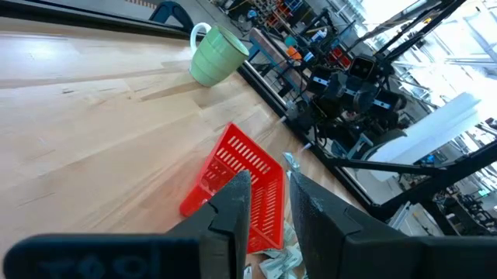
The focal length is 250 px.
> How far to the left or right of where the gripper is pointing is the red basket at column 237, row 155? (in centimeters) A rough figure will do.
left 3
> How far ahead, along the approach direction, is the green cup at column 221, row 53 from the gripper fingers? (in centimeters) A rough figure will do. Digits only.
40
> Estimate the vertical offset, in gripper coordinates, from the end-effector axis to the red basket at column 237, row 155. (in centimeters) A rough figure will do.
down 9
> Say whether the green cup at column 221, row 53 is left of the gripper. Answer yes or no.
yes
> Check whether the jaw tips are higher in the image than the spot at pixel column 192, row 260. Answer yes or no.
yes
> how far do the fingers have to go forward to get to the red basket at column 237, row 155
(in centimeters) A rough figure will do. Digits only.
25
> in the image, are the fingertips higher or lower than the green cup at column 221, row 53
lower
